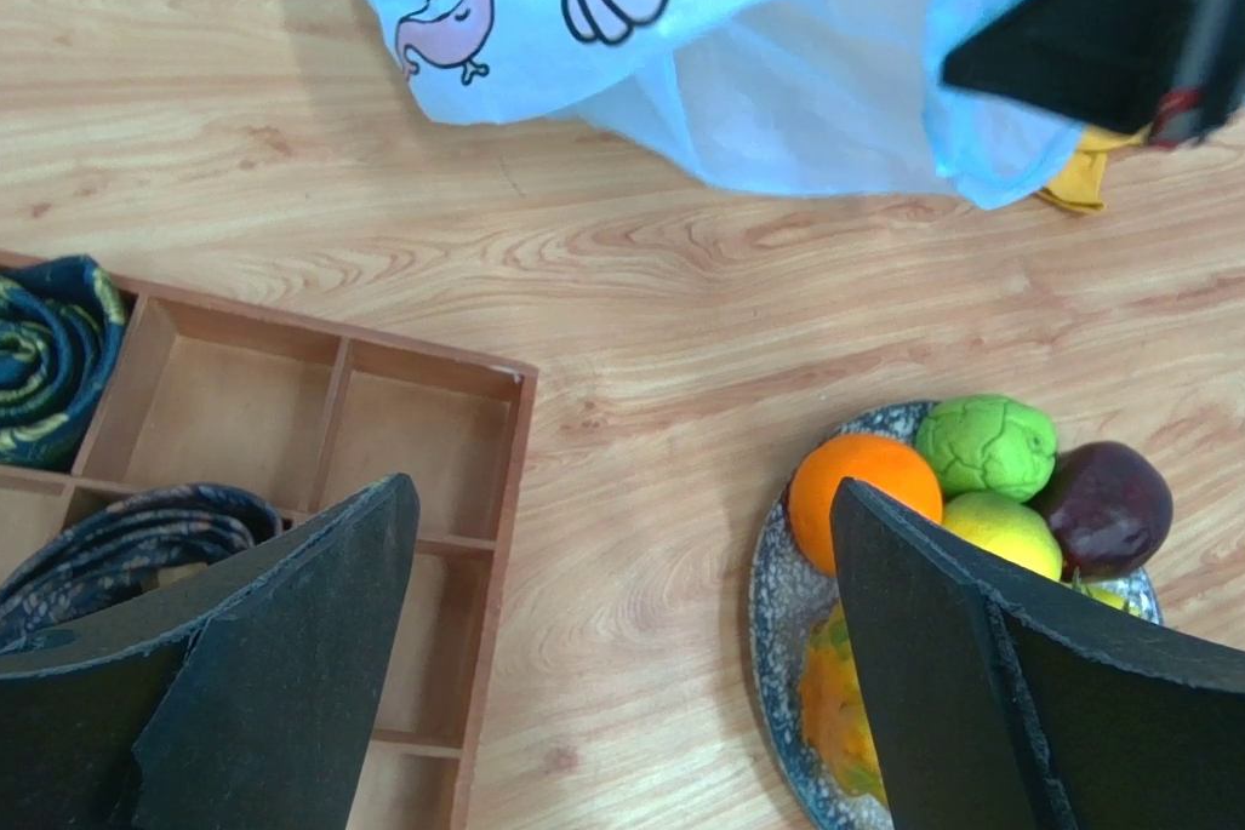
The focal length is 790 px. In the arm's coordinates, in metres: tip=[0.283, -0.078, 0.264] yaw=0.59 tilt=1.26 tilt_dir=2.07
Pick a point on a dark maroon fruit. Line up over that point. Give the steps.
Dark maroon fruit: pixel (1103, 504)
Going straight down, the gripper lands at: (492, 613)
Offset right in the image: about 0.318 m
Offset up in the image: about 0.065 m
Image right, in the arm's axes = (cos(yaw), sin(yaw)) = (cos(0.59), sin(0.59)) = (0.831, 0.556)
Image up, in the arm's axes = (-sin(yaw), cos(yaw)) = (-0.556, 0.831)
Move = offset right * image right + offset up * image up = 0.318 * (0.831, 0.556) + 0.065 * (-0.556, 0.831) = (0.228, 0.231) m
Goal = tip + move = (0.283, -0.078) + (0.228, 0.231) = (0.511, 0.153) m
Distance to move = sqrt(0.228^2 + 0.231^2) = 0.325 m
Lined up to begin with (within 0.02 m)? 0.325 >= 0.02, so no
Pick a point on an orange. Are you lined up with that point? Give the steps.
Orange: pixel (883, 462)
Going straight down, the gripper lands at: (492, 613)
Offset right in the image: about 0.186 m
Offset up in the image: about 0.078 m
Image right, in the arm's axes = (cos(yaw), sin(yaw)) = (cos(0.59), sin(0.59)) = (0.831, 0.556)
Image up, in the arm's axes = (-sin(yaw), cos(yaw)) = (-0.556, 0.831)
Move = offset right * image right + offset up * image up = 0.186 * (0.831, 0.556) + 0.078 * (-0.556, 0.831) = (0.111, 0.168) m
Goal = tip + move = (0.283, -0.078) + (0.111, 0.168) = (0.394, 0.090) m
Distance to move = sqrt(0.111^2 + 0.168^2) = 0.201 m
Lined up (within 0.02 m)? 0.201 >= 0.02, so no
